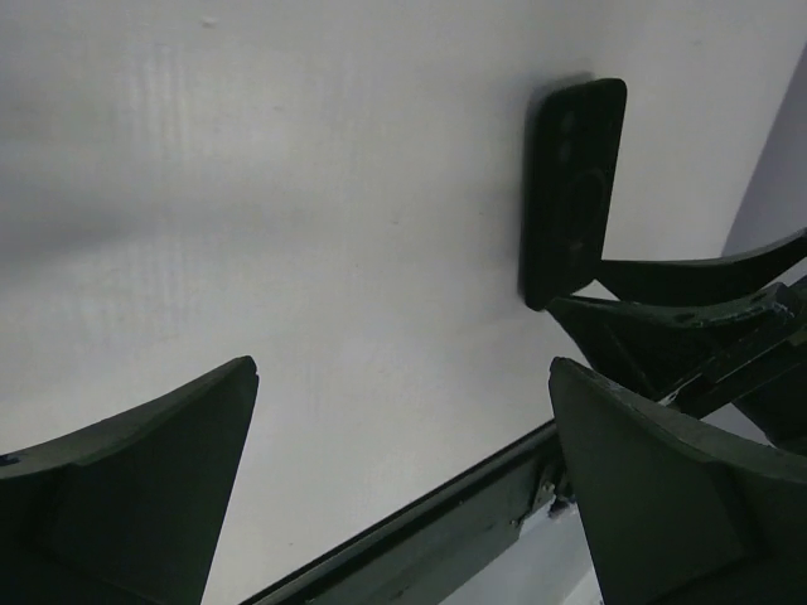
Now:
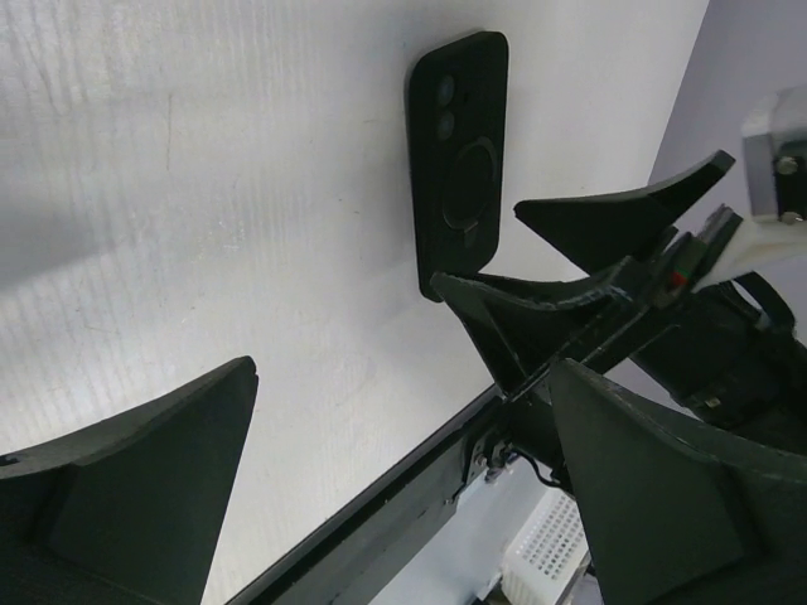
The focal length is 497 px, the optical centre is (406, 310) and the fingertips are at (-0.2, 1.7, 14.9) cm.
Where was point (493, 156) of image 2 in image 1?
[604, 186]
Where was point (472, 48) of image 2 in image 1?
[595, 89]
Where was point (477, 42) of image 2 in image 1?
[600, 85]
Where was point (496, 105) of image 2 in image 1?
[611, 141]
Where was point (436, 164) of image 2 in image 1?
[553, 183]
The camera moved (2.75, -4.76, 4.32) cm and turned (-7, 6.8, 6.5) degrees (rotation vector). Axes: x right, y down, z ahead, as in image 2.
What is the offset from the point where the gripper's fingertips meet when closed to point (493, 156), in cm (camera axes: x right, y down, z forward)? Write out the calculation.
Match in image 1: (604, 186)
Lens distortion: small
Corrected for the turn = (604, 186) rotated by (7, -6.8, -6.5) degrees = (527, 107)
Shift in y = 107 - 156 = -49 px
Pixels from centre = 107 - 310 = -203 px
Depth = (focal length · move down - pixels from centre · move ahead) / shift = (497 · (-4.76) - (-203) · 4.32) / (-49) = (-2365.72 - (-876.96)) / (-49) = -1488.76 / (-49) = 30.4 cm
Right of the camera = (x - centre x) · depth / focal length = (493 - 406) · 30.4 / 497 = 5.3 cm
Down from the camera = (y - centre y) · depth / focal length = (156 - 310) · 30.4 / 497 = -9.4 cm
Offset = (right, down, depth) - fingertips = (5.3, -9.4, 30.4) - (-0.2, 1.7, 14.9) = (5.5, -11.1, 15.5) cm
Is that point where the fingertips would close? no
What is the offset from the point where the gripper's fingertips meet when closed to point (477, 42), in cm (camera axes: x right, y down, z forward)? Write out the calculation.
Match in image 1: (600, 85)
Lens distortion: small
Corrected for the turn = (600, 85) rotated by (7, -6.8, -6.5) degrees = (515, -1)
Shift in y = -1 - 42 = -43 px
Pixels from centre = -1 - 310 = -311 px
Depth = (focal length · move down - pixels from centre · move ahead) / shift = (497 · (-4.76) - (-311) · 4.32) / (-43) = (-2365.72 - (-1343.52)) / (-43) = -1022.2 / (-43) = 23.8 cm
Right of the camera ≈ 3.4 cm
Down from the camera ≈ -13.0 cm
Offset = (right, down, depth) - fingertips = (3.4, -13.0, 23.8) - (-0.2, 1.7, 14.9) = (3.6, -14.7, 8.9) cm
Is that point where the fingertips would close? no
